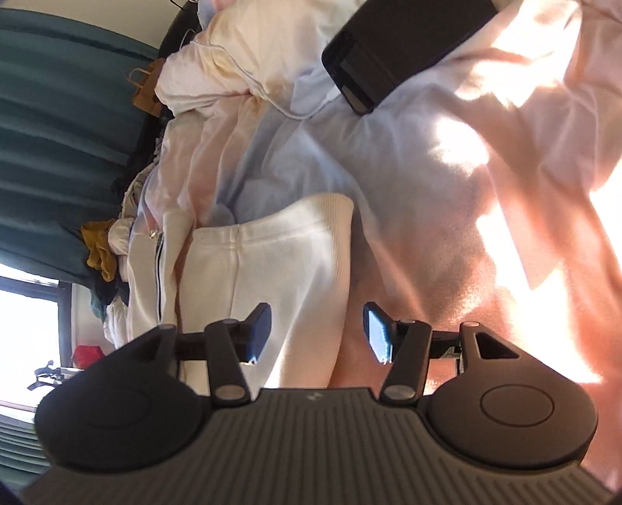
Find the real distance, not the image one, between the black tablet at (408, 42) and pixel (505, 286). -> 0.160m
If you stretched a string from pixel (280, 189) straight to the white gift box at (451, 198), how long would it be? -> Not in this picture
